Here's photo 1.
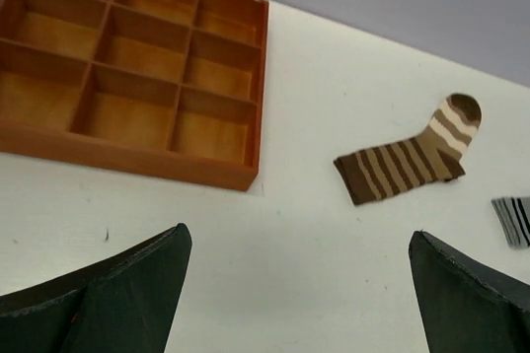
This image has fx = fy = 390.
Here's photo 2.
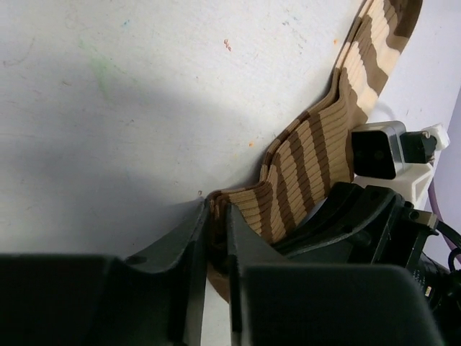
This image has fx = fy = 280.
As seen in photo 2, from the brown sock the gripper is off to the left.
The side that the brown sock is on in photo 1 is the right.
